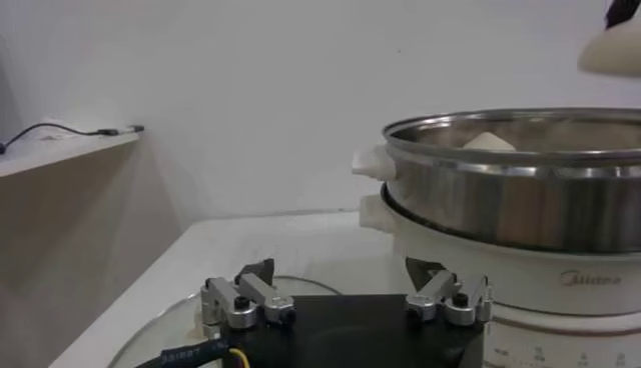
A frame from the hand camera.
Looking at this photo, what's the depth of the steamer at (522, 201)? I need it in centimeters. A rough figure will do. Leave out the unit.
23
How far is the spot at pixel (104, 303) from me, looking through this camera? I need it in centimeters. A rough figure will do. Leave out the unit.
82
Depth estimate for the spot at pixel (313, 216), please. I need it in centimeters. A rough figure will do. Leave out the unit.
71
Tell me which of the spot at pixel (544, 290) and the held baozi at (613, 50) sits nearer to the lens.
spot at pixel (544, 290)
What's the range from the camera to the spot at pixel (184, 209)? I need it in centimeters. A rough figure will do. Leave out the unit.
74
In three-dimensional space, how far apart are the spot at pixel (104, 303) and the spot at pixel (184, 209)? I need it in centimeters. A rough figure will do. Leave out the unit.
35
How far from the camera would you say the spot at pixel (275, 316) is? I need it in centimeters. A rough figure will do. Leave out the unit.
15
